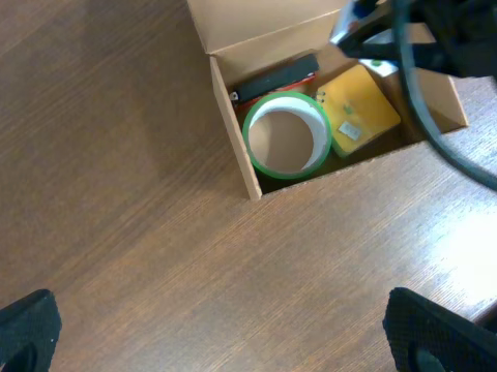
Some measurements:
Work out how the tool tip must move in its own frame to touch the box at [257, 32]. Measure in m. right by 0.027 meters, up by 0.065 meters, forward by 0.254 meters
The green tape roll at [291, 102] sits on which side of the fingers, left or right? right
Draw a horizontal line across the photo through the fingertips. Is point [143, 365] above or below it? below
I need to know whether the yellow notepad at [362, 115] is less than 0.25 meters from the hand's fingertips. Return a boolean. false
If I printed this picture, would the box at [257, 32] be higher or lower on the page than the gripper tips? higher
